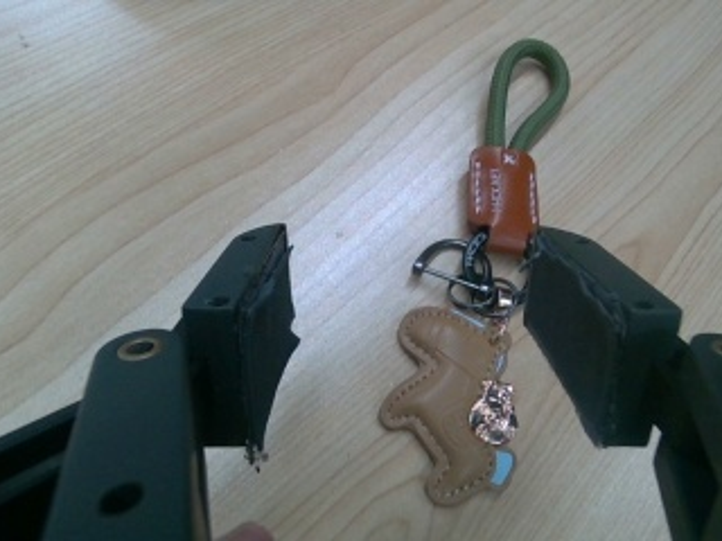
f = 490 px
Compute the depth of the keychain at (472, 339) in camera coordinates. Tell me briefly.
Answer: Depth: 0.153 m.
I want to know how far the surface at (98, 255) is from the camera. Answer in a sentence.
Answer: That's 0.156 m.
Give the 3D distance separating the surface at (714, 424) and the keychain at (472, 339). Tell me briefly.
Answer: 0.093 m or so.
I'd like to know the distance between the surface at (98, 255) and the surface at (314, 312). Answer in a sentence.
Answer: That's roughly 0.071 m.
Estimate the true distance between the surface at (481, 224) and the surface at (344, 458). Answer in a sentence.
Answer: My estimate is 0.087 m.
